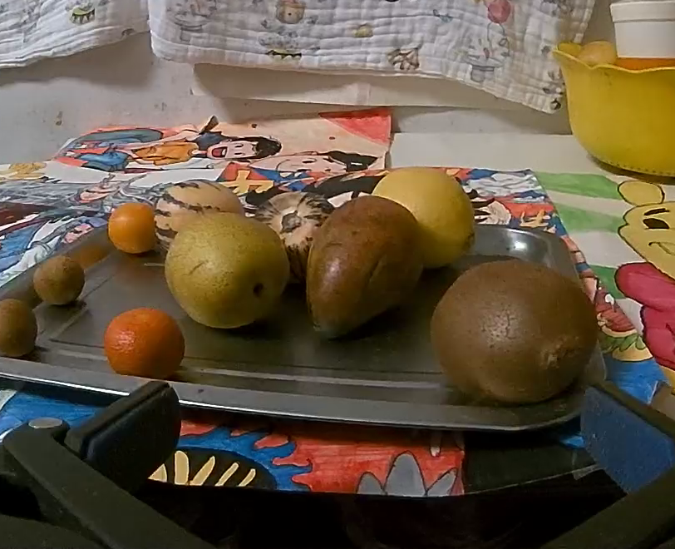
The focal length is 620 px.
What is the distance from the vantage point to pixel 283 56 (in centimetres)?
61.7

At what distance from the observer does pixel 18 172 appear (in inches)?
21.61

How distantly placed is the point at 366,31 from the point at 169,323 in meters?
0.453

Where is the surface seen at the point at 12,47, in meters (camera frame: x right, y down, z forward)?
(-0.417, -0.277, 0.674)

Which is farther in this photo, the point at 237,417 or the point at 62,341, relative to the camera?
the point at 62,341

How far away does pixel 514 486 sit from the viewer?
18.5cm

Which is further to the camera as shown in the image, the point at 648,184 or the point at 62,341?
the point at 648,184

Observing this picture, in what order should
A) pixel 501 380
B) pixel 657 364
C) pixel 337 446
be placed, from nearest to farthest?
1. pixel 501 380
2. pixel 337 446
3. pixel 657 364

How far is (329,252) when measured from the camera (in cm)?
27.8

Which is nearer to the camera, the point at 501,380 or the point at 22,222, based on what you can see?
the point at 501,380

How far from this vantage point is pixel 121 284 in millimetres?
354

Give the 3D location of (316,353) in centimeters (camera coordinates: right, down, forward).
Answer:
(-1.0, 3.5, 27.6)

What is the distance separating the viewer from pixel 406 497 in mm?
189

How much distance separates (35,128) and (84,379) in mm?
626

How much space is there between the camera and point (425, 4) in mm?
580

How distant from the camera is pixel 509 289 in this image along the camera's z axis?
206 mm

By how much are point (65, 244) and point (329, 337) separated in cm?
23.1

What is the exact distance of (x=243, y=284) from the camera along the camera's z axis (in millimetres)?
268

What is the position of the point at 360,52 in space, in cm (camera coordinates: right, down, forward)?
(2.2, -22.7, 61.2)

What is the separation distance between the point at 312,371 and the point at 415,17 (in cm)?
45.1

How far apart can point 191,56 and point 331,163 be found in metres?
0.188

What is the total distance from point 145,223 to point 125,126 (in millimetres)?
379

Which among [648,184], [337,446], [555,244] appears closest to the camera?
[337,446]
